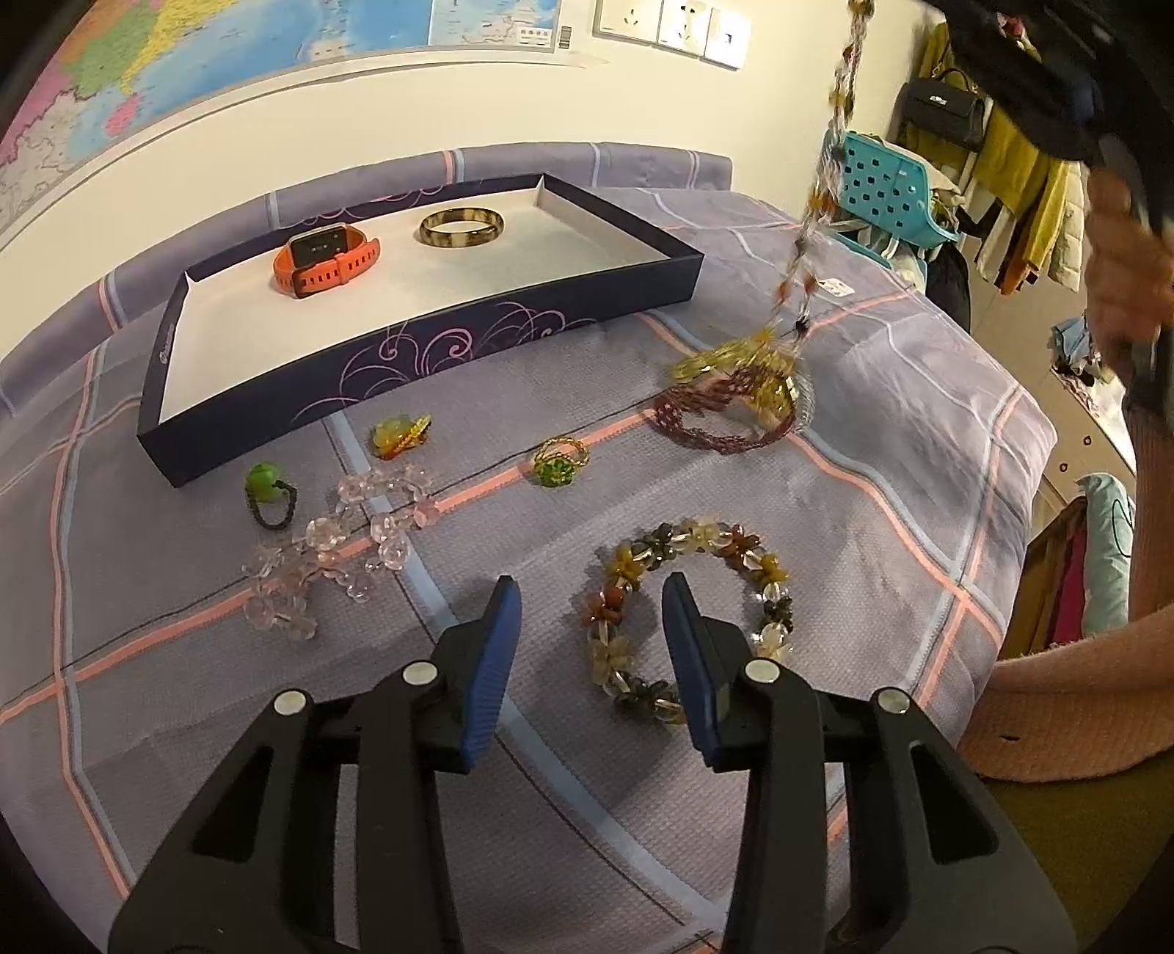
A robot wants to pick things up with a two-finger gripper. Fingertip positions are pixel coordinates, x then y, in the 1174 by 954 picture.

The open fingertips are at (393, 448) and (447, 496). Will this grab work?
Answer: No

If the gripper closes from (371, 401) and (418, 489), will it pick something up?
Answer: No

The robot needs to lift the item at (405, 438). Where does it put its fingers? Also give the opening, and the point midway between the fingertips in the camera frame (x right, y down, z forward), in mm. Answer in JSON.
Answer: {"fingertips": [[332, 458], [475, 418]], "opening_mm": 58, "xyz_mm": [-70, -14, 160]}

